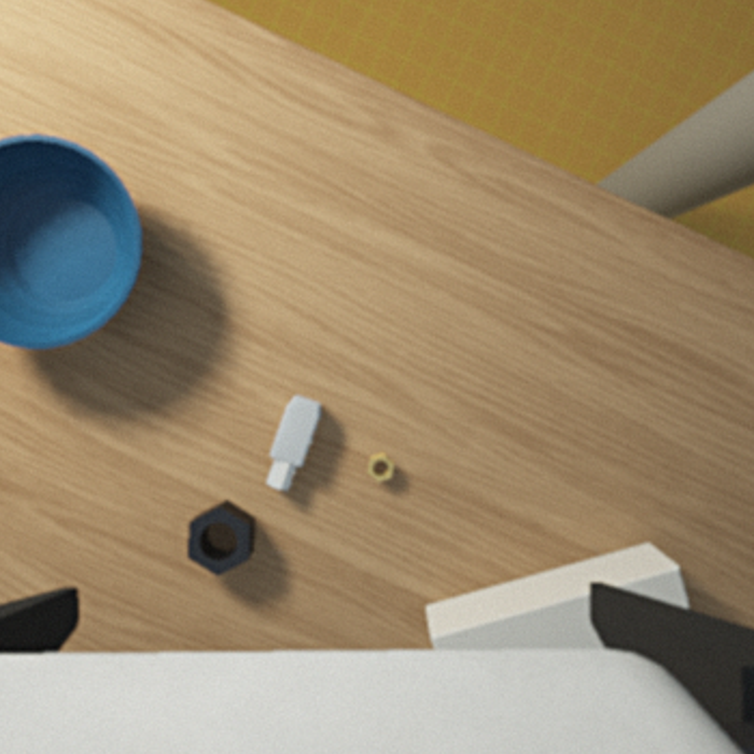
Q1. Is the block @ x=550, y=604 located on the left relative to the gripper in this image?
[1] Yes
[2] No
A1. 2

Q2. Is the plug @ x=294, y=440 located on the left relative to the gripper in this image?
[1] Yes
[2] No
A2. 1

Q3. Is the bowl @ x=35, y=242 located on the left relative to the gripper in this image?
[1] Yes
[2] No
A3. 1

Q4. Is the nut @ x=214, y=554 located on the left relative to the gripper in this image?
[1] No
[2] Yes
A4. 2

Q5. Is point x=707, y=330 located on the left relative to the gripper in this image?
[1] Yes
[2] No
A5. 2

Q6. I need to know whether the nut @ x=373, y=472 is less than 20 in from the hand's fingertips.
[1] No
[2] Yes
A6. 2

